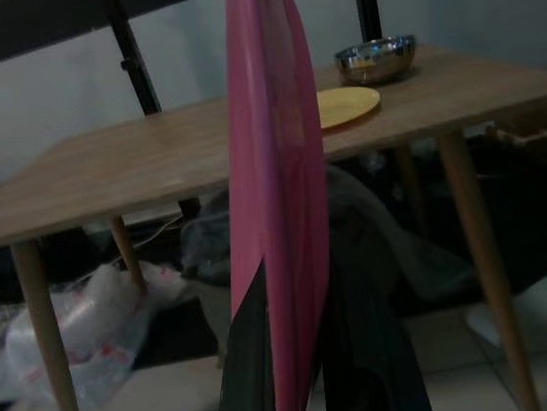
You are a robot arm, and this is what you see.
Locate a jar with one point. No jar in view, so I can't say.
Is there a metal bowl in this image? Yes.
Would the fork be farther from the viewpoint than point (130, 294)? I don't see any fork in this image.
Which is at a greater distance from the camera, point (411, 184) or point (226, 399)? Point (411, 184).
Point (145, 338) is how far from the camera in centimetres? 119.2 cm.
